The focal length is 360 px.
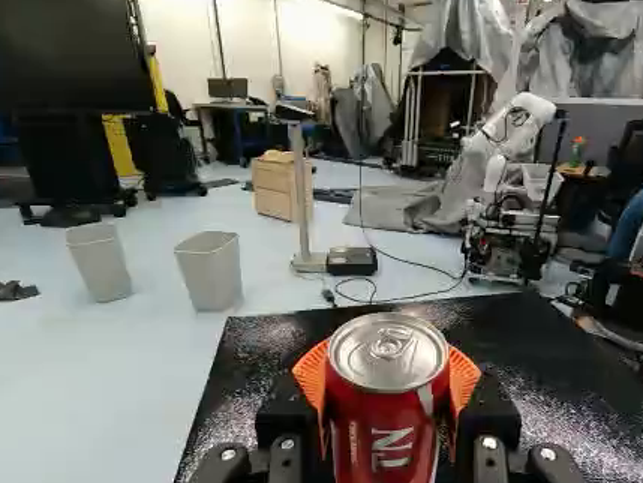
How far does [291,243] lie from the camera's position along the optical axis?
3.204m

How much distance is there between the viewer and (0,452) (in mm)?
1272

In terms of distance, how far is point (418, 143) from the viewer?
545.3 cm

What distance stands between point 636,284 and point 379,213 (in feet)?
8.768

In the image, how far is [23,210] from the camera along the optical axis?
13.182ft

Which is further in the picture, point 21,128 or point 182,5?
point 182,5

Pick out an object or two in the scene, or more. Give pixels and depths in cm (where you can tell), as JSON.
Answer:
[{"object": "red can", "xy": [381, 452]}, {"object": "small black fridge", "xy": [603, 401], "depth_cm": 29.6}]

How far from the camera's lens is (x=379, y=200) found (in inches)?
155.26

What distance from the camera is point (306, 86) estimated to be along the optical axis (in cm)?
868.9

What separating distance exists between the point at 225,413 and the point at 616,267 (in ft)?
4.349

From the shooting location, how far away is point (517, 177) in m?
2.385

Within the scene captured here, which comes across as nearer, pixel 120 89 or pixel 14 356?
pixel 14 356

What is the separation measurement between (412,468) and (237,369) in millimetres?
286

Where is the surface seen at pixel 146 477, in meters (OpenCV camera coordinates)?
(-0.541, 0.732, 1.126)

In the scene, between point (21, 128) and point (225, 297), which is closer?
point (225, 297)

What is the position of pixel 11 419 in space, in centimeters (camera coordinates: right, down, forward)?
(-111.5, 65.1, 142.0)

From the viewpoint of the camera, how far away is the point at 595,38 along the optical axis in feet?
10.994

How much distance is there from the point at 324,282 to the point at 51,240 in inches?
94.37
